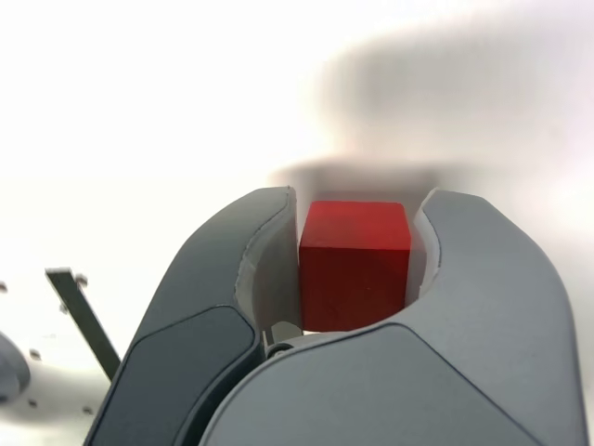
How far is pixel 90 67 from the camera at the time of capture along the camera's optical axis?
171 millimetres

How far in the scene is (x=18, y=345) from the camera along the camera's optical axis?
279 millimetres

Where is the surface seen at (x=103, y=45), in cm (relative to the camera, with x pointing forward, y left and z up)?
(16.5, 8.8, 8.2)

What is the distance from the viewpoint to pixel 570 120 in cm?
15.7

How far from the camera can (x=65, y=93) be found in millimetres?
178

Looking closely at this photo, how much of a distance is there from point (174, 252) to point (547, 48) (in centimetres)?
20.8

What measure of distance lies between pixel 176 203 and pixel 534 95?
180 mm

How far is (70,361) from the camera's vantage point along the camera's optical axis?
0.281 m

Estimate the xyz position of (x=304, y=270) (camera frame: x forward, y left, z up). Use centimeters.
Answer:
(12.6, -0.4, -1.6)

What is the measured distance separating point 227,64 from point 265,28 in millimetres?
23

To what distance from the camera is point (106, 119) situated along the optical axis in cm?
18.2

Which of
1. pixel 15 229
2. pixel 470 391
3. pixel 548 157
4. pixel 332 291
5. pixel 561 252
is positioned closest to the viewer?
pixel 470 391

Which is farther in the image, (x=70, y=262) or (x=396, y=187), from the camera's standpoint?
(x=70, y=262)

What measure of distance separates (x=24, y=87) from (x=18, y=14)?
3.3 cm

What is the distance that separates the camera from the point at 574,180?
0.556 ft

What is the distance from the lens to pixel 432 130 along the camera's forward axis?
0.166 meters

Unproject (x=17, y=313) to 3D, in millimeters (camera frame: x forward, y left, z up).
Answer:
(261, 202, -66)

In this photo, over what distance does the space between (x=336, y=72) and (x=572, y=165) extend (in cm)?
11.8

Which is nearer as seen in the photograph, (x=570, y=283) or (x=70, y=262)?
(x=570, y=283)

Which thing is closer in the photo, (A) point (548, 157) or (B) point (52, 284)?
(A) point (548, 157)

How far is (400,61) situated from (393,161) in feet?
0.146

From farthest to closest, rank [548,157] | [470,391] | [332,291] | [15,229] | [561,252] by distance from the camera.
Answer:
[15,229]
[561,252]
[548,157]
[332,291]
[470,391]

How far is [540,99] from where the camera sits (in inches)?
6.09
